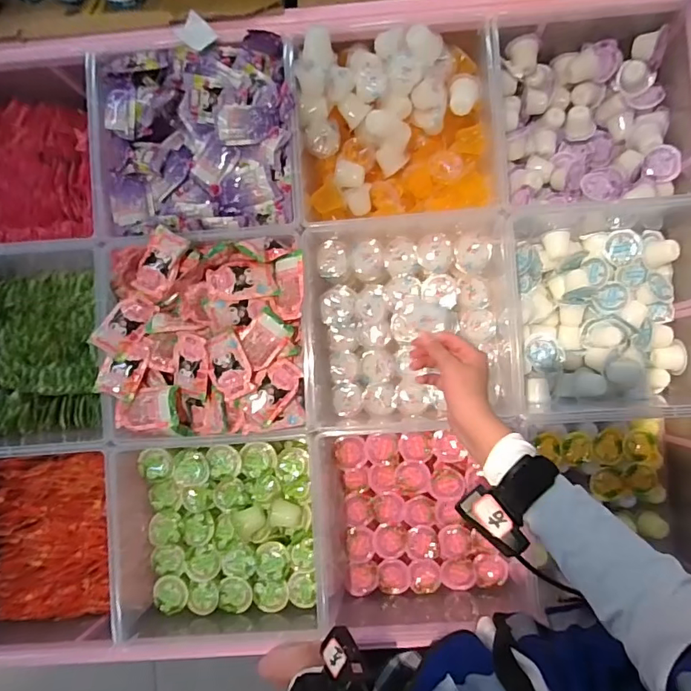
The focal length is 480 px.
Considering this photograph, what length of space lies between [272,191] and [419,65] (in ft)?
0.779

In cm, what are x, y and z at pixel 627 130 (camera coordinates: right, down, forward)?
(39.2, -29.6, 62.9)

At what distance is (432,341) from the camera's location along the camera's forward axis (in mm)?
534

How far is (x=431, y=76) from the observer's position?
1.950 ft

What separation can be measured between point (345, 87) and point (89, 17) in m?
0.329

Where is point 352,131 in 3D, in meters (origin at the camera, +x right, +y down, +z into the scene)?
(0.014, -0.291, 0.658)

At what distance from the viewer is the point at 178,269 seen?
610mm

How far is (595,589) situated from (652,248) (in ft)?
1.496

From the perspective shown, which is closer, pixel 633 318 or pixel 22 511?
pixel 633 318

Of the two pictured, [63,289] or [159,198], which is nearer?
[159,198]

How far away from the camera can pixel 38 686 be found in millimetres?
1649

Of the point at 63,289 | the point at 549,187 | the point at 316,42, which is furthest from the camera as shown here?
the point at 63,289

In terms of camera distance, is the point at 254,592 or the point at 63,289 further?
the point at 63,289

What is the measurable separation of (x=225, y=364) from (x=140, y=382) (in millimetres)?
112

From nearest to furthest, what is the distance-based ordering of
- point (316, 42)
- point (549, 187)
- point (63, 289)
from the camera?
point (316, 42) < point (549, 187) < point (63, 289)

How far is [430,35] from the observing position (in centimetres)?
57.9

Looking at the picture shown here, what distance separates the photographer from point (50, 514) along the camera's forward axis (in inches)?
27.92

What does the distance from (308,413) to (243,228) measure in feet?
0.816

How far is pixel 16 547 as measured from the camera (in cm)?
71.4

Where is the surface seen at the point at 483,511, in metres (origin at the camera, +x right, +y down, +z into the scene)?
(0.132, 0.156, 0.432)

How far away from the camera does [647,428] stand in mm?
646

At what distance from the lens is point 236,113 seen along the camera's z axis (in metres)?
0.607

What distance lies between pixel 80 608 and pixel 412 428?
529 mm
